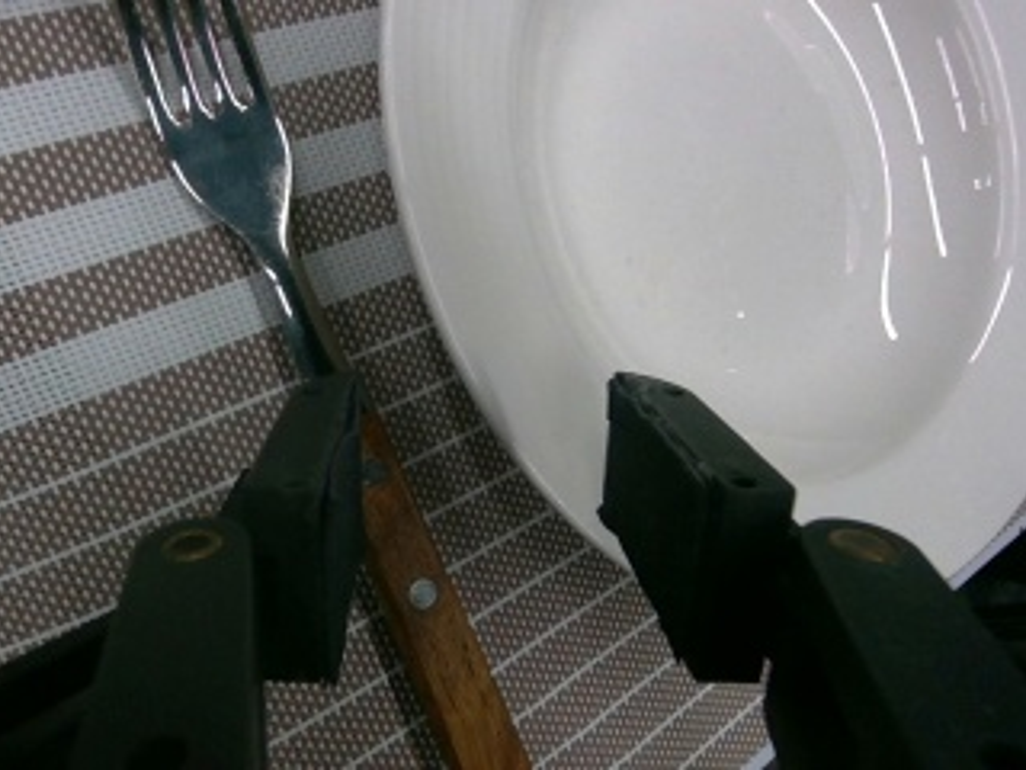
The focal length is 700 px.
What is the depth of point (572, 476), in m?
0.12
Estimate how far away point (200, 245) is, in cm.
13.4
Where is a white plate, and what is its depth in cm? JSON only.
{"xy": [751, 200], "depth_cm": 18.1}
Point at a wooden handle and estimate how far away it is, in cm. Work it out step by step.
Location: (421, 604)
Opposite edges: (390, 615), (452, 588)
Size in the image = sqrt((452 - 390)^2 + (615 - 588)^2) = 68 px
Actual size: about 1.3 cm
Distance from the camera = focal length * actual size / size in the image = 700 * 1.3 / 68 = 13.4 cm
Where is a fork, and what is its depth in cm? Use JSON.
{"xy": [222, 139], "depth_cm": 13.4}
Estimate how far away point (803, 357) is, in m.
0.18
